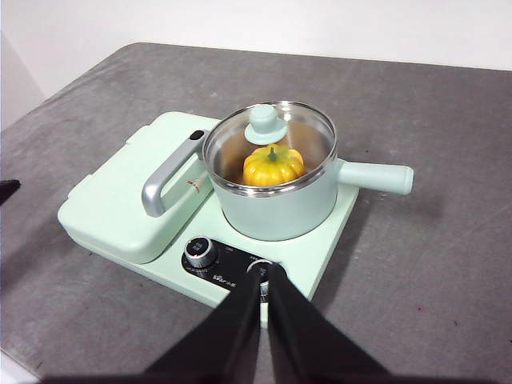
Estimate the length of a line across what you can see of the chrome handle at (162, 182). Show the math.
Real span ~ 12.3 cm
Edge pixels: (145, 212), (191, 133)
Apparent span = sqrt((191 - 145)**2 + (212 - 133)**2) = 91 px
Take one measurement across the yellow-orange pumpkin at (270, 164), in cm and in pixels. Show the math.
Real span ~ 7.9 cm
Edge pixels: (243, 164), (304, 164)
Apparent span = 304 - 243 = 61 px
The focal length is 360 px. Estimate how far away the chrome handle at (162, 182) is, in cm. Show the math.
Distance from the camera = focal length * real span / apparent span = 360 * 12.3 / 91 = 48.7 cm
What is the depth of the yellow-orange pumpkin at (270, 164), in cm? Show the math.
Distance from the camera = focal length * real span / apparent span = 360 * 7.9 / 61 = 46.6 cm
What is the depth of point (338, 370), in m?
0.07
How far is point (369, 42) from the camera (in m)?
0.79
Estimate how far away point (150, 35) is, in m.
1.07
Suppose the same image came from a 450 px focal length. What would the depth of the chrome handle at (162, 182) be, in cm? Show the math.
Distance from the camera = focal length * real span / apparent span = 450 * 12.3 / 91 = 60.8 cm
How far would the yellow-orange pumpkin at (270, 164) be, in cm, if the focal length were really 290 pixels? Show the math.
Distance from the camera = focal length * real span / apparent span = 290 * 7.9 / 61 = 37.6 cm
